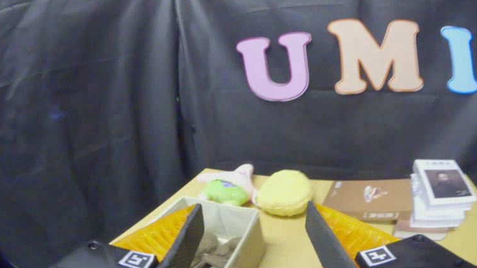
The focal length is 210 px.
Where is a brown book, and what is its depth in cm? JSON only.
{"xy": [374, 200], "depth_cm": 47.8}
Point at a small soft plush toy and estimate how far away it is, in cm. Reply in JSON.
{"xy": [229, 190], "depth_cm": 58.5}
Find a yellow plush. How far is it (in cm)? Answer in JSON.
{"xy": [284, 194], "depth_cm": 53.9}
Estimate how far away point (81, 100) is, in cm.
56.8
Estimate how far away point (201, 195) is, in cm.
59.6
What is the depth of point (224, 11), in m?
0.811
